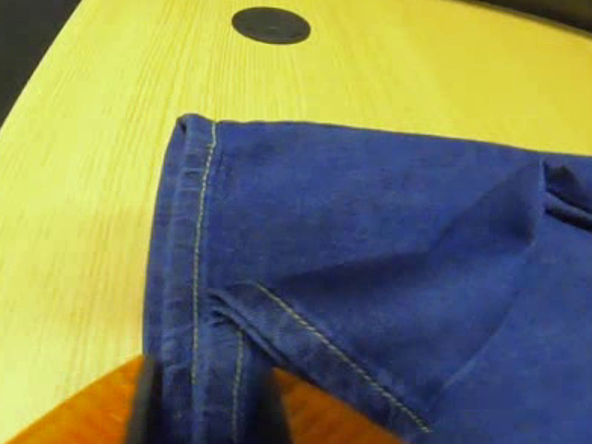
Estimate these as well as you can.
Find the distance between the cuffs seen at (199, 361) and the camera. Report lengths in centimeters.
15.1 centimeters
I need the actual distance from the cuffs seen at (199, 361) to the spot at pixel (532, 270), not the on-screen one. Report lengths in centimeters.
15.0 centimeters
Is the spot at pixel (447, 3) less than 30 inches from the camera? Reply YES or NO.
YES
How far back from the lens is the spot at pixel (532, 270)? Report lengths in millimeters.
203 millimeters
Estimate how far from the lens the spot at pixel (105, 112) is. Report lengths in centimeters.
23.8 centimeters
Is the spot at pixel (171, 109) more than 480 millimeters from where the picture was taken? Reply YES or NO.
NO
